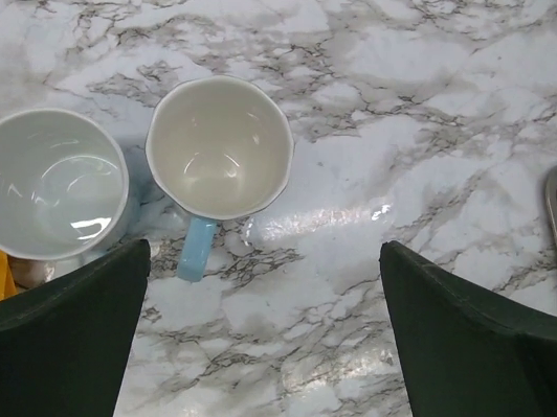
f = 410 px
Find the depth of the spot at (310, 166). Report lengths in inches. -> Close to 14in.
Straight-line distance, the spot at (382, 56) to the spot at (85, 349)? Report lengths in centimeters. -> Approximately 36cm.
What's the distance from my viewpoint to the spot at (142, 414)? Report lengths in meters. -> Maybe 0.31m.
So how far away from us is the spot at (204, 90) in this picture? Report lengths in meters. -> Maybe 0.23m.
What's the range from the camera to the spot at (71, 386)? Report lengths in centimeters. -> Somewhere near 10cm.
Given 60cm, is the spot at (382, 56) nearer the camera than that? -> yes
